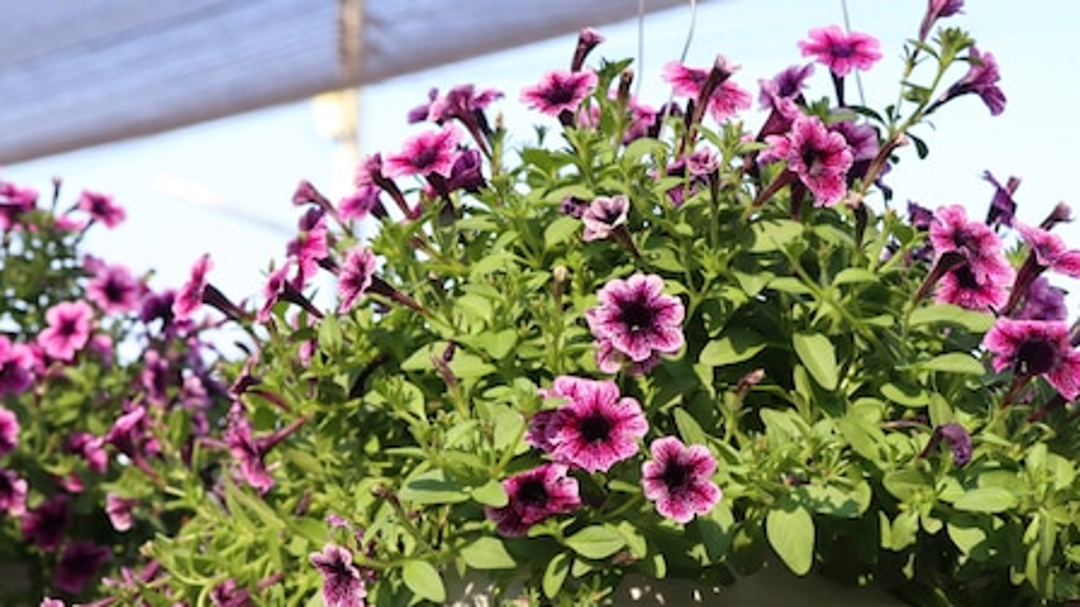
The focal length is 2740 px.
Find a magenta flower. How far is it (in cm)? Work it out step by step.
Location: (589, 425)
Edges: (529, 422), (647, 427)
Span in the image = √((647 - 529)² + (427 - 422)²) = 118 px
True span ≈ 5.2 cm
Depth = focal length × true span / span in the image = 2740 × 5.2 / 118 = 120.7 cm
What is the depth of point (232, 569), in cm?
135.6
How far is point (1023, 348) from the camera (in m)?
1.222
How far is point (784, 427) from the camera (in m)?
1.230
